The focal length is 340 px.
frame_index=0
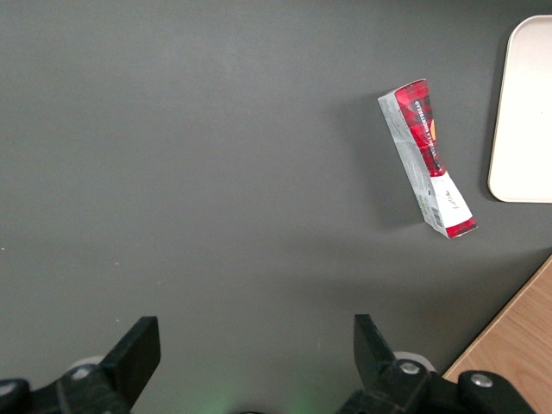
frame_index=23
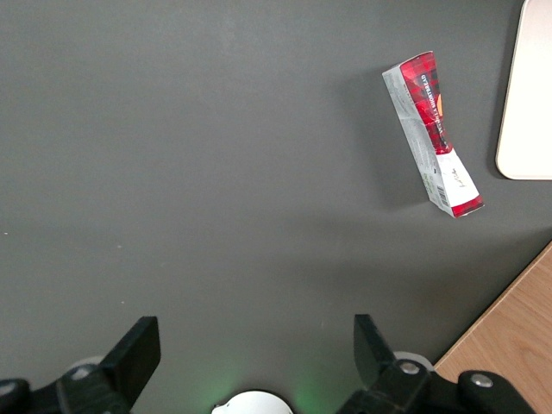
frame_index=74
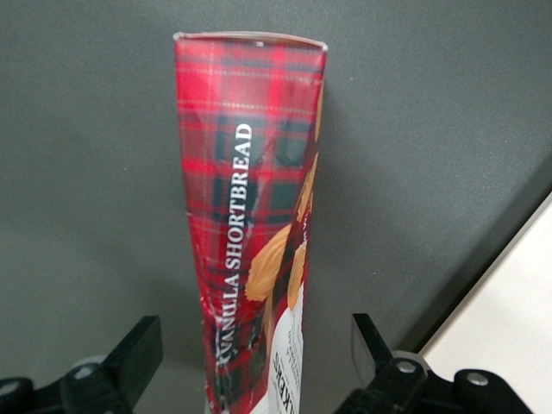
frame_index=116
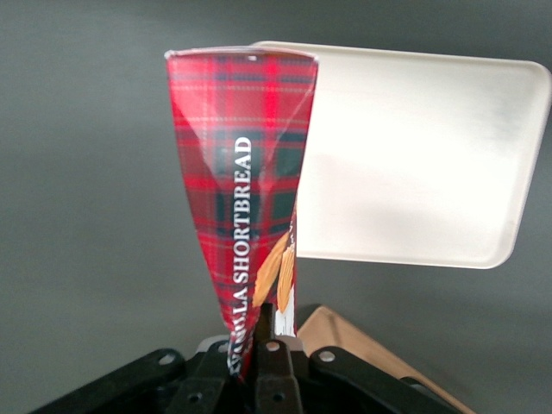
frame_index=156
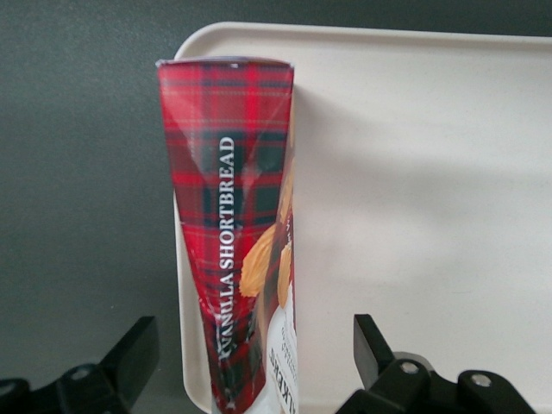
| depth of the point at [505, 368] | 0.252 meters |
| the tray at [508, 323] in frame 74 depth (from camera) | 0.214 meters |
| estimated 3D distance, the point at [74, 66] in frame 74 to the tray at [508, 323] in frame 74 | 0.306 meters |
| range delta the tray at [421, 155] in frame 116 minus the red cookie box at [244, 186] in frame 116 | 0.339 meters |
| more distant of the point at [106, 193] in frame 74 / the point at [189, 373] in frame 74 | the point at [189, 373] in frame 74 |
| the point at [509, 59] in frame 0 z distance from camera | 0.488 meters |
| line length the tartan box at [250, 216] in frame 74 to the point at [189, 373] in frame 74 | 0.202 meters |
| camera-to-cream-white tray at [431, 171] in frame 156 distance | 0.210 meters |
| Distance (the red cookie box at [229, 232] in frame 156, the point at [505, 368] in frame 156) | 0.267 meters |
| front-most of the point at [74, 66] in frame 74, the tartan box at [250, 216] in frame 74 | the tartan box at [250, 216] in frame 74 |
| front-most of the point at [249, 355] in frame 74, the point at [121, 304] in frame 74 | the point at [249, 355] in frame 74 |
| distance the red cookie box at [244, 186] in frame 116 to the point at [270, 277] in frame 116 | 0.032 meters |
